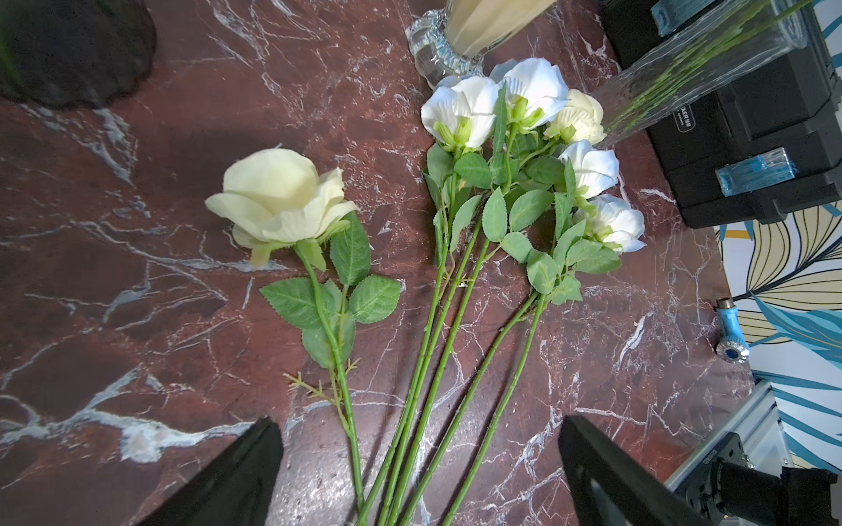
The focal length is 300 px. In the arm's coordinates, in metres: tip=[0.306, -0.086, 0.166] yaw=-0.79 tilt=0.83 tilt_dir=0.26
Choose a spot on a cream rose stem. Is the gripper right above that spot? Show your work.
Cream rose stem: at (314, 280)
Going straight down, the gripper lands at: (328, 374)
Error right in the image ≈ -0.015 m
Error up in the image ≈ 0.064 m
Image right, in the arm's axes = (cos(yaw), sin(yaw)) = (cos(-0.79), sin(-0.79)) = (0.704, -0.710)
Image up, in the arm's axes = (-sin(yaw), cos(yaw)) = (0.710, 0.704)
Move = error right · image right + error up · image up = -0.015 · (0.704, -0.710) + 0.064 · (0.710, 0.704) = (0.035, 0.056) m
New position = tip + move = (0.306, -0.086) + (0.035, 0.056) = (0.341, -0.030) m
Length of the move = √(0.035² + 0.056²) = 0.066 m
Lined up (within 0.02 m)? 0.066 ≥ 0.02, so no
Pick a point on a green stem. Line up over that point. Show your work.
Green stem: at (545, 298)
Going straight down, the gripper lands at: (328, 374)
Error right in the image ≈ 0.233 m
Error up in the image ≈ 0.063 m
Image right, in the arm's axes = (cos(yaw), sin(yaw)) = (cos(-0.79), sin(-0.79)) = (0.704, -0.710)
Image up, in the arm's axes = (-sin(yaw), cos(yaw)) = (0.710, 0.704)
Move = error right · image right + error up · image up = 0.233 · (0.704, -0.710) + 0.063 · (0.710, 0.704) = (0.209, -0.121) m
New position = tip + move = (0.306, -0.086) + (0.209, -0.121) = (0.515, -0.207) m
Length of the move = √(0.209² + (-0.121)²) = 0.241 m
Lined up already (within 0.02 m)? 0.241 ≥ 0.02, so no
